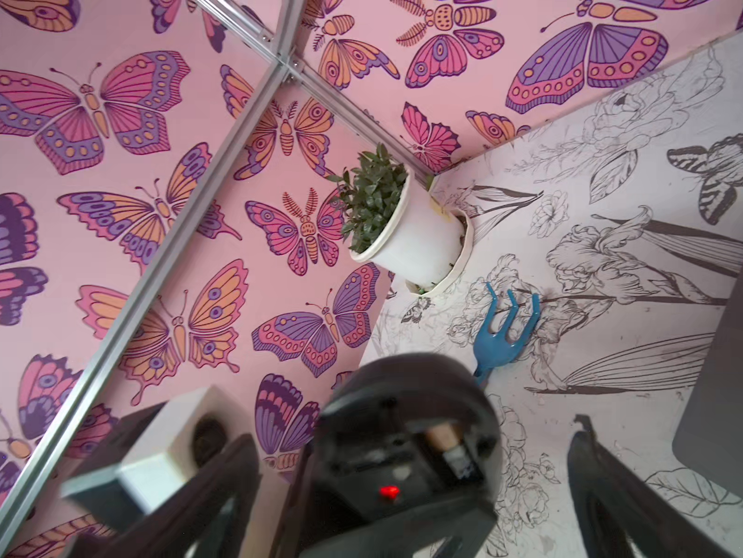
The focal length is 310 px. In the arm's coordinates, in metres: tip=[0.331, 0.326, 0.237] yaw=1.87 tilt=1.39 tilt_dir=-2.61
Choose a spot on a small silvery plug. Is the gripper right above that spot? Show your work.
Small silvery plug: pixel (458, 456)
Where the gripper would land: (412, 452)
Offset right in the image ≈ 0.006 m
Offset up in the image ≈ 0.000 m
Image right, in the arm's axes = (cos(yaw), sin(yaw)) = (cos(1.87), sin(1.87)) = (-0.295, 0.956)
Image up, in the arm's axes = (-sin(yaw), cos(yaw)) = (-0.956, -0.295)
Move = offset right * image right + offset up * image up = 0.006 * (-0.295, 0.956) + 0.000 * (-0.956, -0.295) = (-0.002, 0.006) m
New position = tip + move = (0.331, 0.326) + (-0.002, 0.006) = (0.329, 0.332) m
Distance to move = sqrt((-0.002)^2 + 0.006^2) = 0.006 m
Lined up (within 0.02 m)? 0.006 < 0.02, so yes
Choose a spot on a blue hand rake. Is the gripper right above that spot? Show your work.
Blue hand rake: pixel (504, 329)
Where the gripper would land: (412, 452)
Offset right in the image ≈ -0.089 m (measured in the arm's xy plane; from this camera angle, the point appears right of the landing spot)
Offset up in the image ≈ 0.200 m
Image right, in the arm's axes = (cos(yaw), sin(yaw)) = (cos(1.87), sin(1.87)) = (-0.295, 0.956)
Image up, in the arm's axes = (-sin(yaw), cos(yaw)) = (-0.956, -0.295)
Move = offset right * image right + offset up * image up = -0.089 * (-0.295, 0.956) + 0.200 * (-0.956, -0.295) = (-0.165, -0.144) m
New position = tip + move = (0.331, 0.326) + (-0.165, -0.144) = (0.166, 0.182) m
Distance to move = sqrt((-0.165)^2 + (-0.144)^2) = 0.219 m
Lined up (within 0.02 m)? 0.219 >= 0.02, so no
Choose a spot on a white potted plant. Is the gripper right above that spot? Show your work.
White potted plant: pixel (398, 226)
Where the gripper would land: (412, 452)
Offset right in the image ≈ -0.139 m
Offset up in the image ≈ 0.338 m
Image right, in the arm's axes = (cos(yaw), sin(yaw)) = (cos(1.87), sin(1.87)) = (-0.295, 0.956)
Image up, in the arm's axes = (-sin(yaw), cos(yaw)) = (-0.956, -0.295)
Move = offset right * image right + offset up * image up = -0.139 * (-0.295, 0.956) + 0.338 * (-0.956, -0.295) = (-0.282, -0.233) m
New position = tip + move = (0.331, 0.326) + (-0.282, -0.233) = (0.049, 0.093) m
Distance to move = sqrt((-0.282)^2 + (-0.233)^2) = 0.366 m
Lined up (within 0.02 m)? 0.366 >= 0.02, so no
